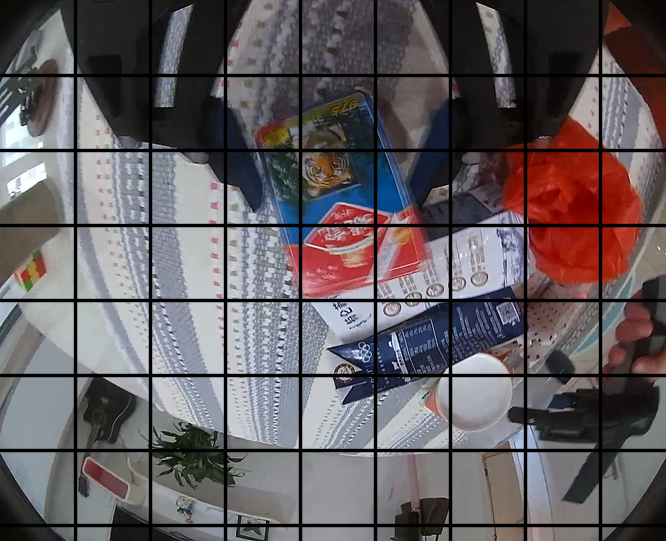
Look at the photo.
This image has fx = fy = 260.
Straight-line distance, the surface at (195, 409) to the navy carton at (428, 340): 38cm.
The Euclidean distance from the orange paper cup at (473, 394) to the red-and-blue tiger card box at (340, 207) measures 15cm.
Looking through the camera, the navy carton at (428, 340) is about 15cm away.
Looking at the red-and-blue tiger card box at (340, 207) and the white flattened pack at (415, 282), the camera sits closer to the red-and-blue tiger card box.
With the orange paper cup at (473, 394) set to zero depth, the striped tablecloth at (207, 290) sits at 5cm.
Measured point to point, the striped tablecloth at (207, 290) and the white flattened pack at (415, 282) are 15cm apart.
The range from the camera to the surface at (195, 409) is 33cm.
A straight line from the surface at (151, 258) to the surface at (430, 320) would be 22cm long.
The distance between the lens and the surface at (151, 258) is 17cm.
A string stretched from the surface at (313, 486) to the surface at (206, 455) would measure 68cm.
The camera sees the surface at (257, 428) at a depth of 34cm.
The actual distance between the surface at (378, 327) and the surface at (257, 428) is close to 32cm.
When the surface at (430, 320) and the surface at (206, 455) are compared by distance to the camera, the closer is the surface at (430, 320).
